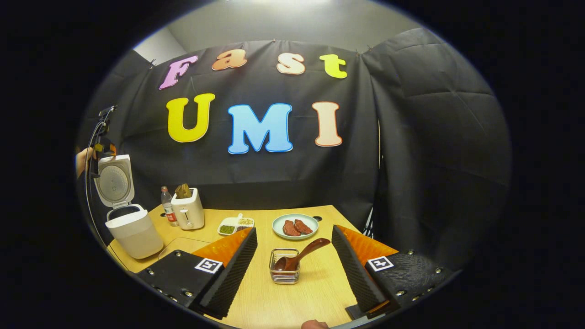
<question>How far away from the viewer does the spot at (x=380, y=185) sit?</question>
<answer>Estimated at 81.7 cm.</answer>
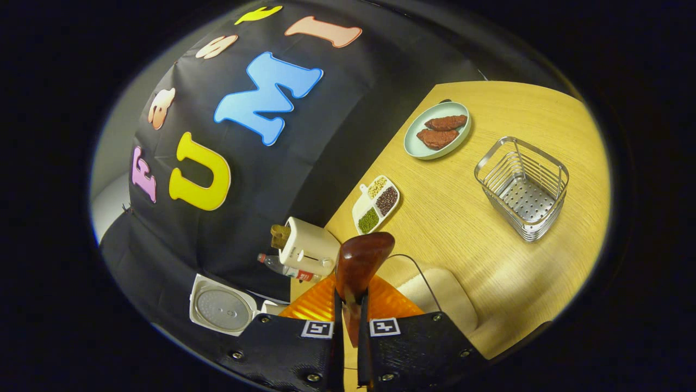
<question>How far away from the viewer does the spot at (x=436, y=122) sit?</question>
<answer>Estimated at 36.0 cm.</answer>
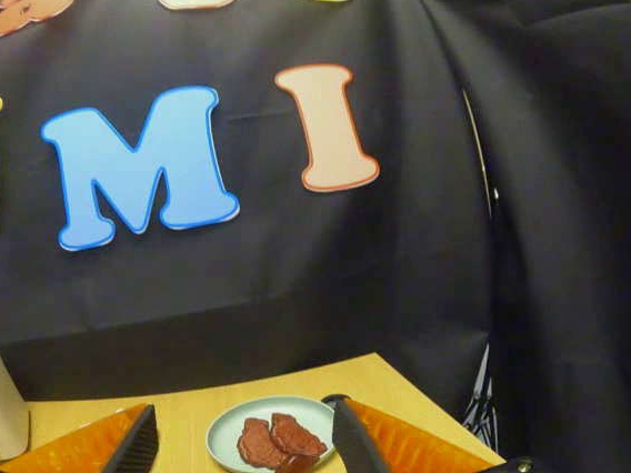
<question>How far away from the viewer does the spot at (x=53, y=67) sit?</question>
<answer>Estimated at 52.4 cm.</answer>
